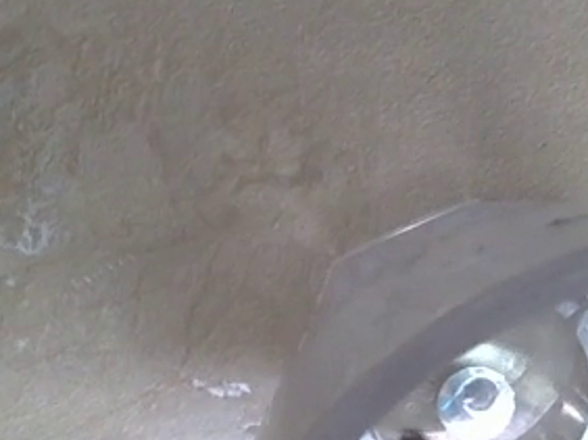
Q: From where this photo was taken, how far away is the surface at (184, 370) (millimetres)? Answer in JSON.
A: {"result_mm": 146}
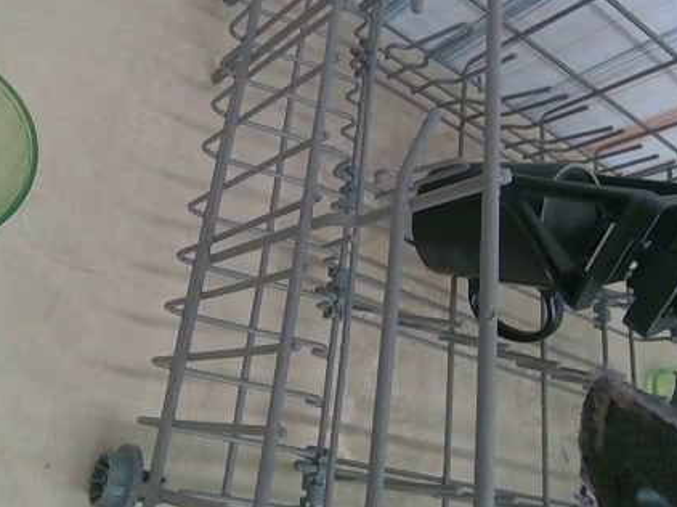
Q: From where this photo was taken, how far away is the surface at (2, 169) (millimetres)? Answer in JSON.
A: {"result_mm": 266}
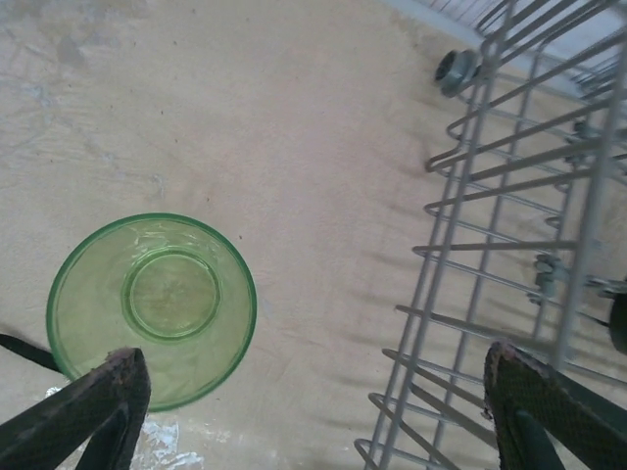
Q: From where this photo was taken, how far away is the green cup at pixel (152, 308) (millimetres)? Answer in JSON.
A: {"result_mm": 243}
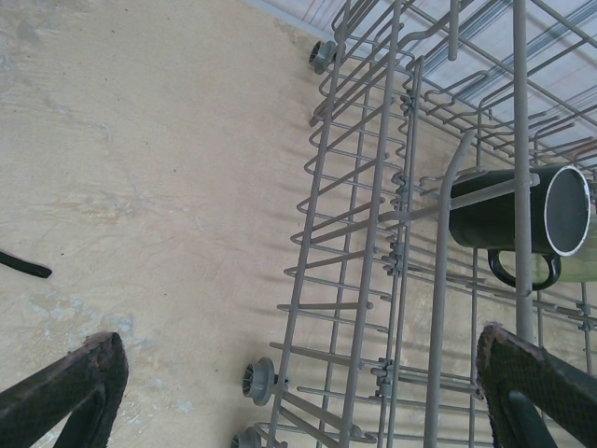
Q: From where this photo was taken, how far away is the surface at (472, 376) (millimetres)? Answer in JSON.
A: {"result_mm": 403}
